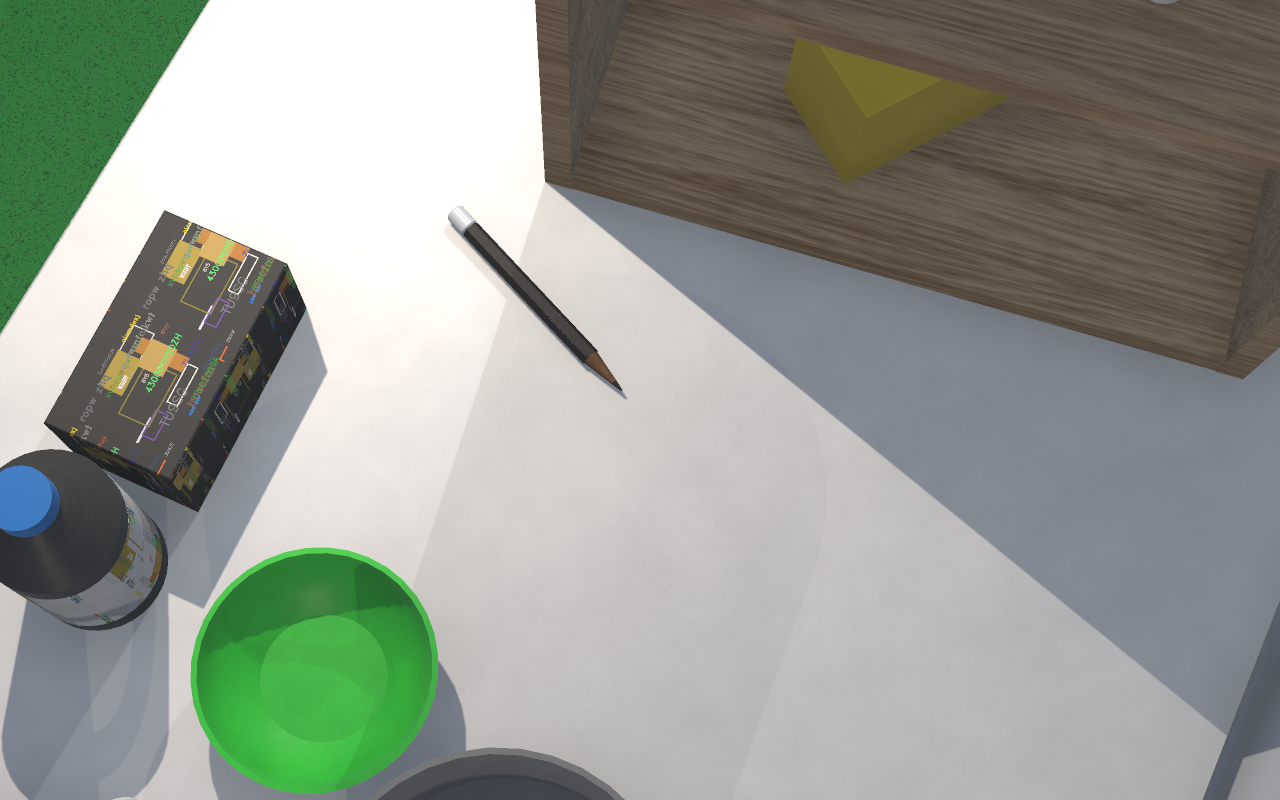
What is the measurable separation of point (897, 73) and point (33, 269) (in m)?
0.972

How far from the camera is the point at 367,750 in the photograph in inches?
36.38

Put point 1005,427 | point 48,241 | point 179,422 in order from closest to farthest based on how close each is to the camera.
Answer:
point 179,422 < point 1005,427 < point 48,241

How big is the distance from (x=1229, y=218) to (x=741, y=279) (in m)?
0.272

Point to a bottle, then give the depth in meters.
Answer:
[77, 541], 0.846 meters

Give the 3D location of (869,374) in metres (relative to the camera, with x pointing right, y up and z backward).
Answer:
(0.125, 0.014, -1.003)

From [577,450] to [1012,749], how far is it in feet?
0.900

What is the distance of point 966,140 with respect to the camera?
102.7cm

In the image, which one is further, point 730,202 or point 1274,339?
point 730,202

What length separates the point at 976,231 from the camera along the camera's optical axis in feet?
3.319

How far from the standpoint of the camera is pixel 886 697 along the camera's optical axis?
952mm

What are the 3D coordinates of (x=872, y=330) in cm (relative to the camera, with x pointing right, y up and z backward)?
(12.7, 3.8, -101.0)

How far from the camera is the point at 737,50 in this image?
3.410 feet

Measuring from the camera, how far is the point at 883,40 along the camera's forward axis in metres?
0.782

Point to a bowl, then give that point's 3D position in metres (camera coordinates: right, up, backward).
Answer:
[314, 670], at (-0.167, -0.138, -0.944)

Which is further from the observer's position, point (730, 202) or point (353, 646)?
point (730, 202)

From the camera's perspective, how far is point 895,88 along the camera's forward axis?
3.083ft

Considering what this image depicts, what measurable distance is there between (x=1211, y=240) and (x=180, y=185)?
57.0 cm

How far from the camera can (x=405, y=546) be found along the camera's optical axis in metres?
0.968
